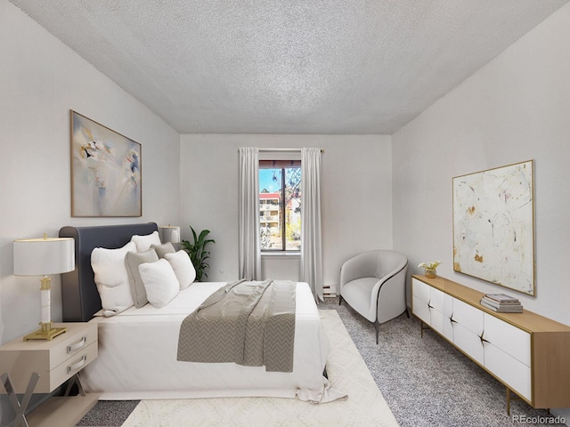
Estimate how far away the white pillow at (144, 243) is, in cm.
310.5
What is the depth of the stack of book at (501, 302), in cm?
213.5
